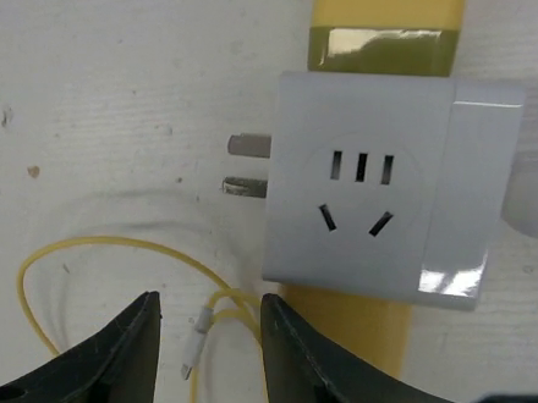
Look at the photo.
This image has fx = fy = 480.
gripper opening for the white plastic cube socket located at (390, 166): 0.057 meters.
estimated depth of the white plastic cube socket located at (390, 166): 0.121 meters.
